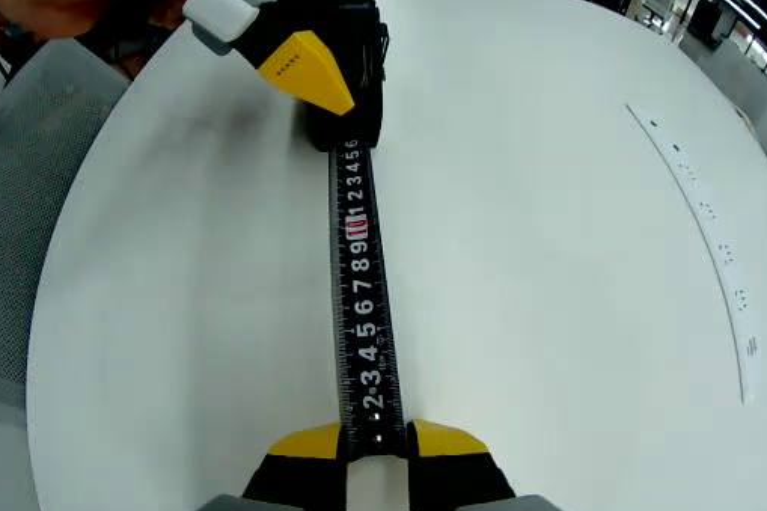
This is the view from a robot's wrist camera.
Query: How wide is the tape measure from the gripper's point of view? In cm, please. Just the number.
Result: 2.3
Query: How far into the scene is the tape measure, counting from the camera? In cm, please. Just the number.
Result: 11.2
